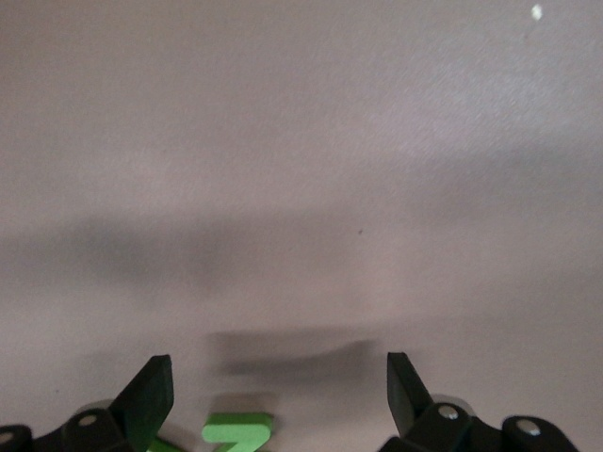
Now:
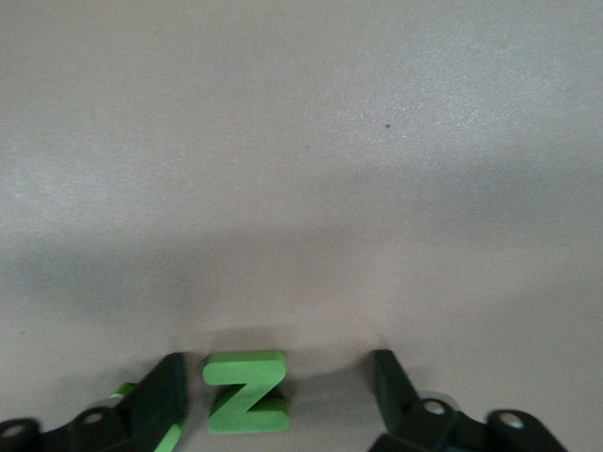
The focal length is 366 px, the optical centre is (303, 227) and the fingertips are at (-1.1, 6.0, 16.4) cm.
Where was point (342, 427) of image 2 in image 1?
out of view
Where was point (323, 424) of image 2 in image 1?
out of view
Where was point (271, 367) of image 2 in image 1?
[258, 430]
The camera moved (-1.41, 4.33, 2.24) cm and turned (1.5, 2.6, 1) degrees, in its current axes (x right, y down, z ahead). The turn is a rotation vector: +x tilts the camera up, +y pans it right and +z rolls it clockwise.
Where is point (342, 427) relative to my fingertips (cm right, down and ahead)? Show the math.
Same point in image 1: out of view, so can't triangulate
Depth ≈ 14.9 cm
Right of the camera = (x − centre x) × depth / focal length = (342 − 303) × 14.9 / 366 = 1.6 cm
Down from the camera = (y − centre y) × depth / focal length = (427 − 227) × 14.9 / 366 = 8.1 cm
Offset = (right, down, depth) − fingertips = (1.6, 8.1, 14.9) − (-1.1, 6.0, 16.4) = (2.7, 2.1, -1.5) cm
If I closed now, would that point be between the fingertips? no
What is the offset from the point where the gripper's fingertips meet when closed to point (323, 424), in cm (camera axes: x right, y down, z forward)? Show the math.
Same point in image 1: out of view, so can't triangulate
Depth ≈ 14.9 cm
Right of the camera = (x − centre x) × depth / focal length = (323 − 303) × 14.9 / 366 = 0.8 cm
Down from the camera = (y − centre y) × depth / focal length = (424 − 227) × 14.9 / 366 = 8.0 cm
Offset = (right, down, depth) − fingertips = (0.8, 8.0, 14.9) − (-1.1, 6.0, 16.4) = (1.9, 2.0, -1.5) cm
If I closed now, would that point be between the fingertips? no
